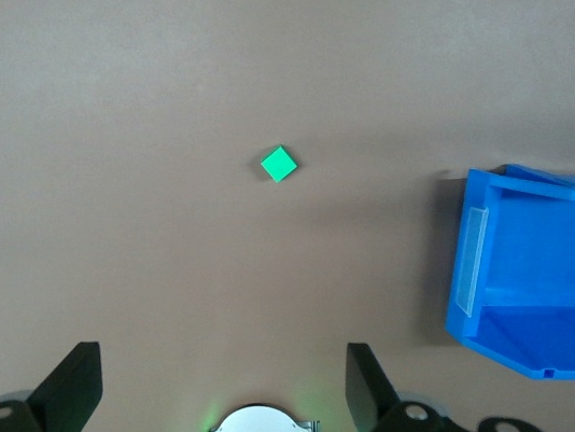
The green cube at <278, 163> measures 0.040 m across.
From the lens, the green cube at <278, 163> is about 0.554 m away.
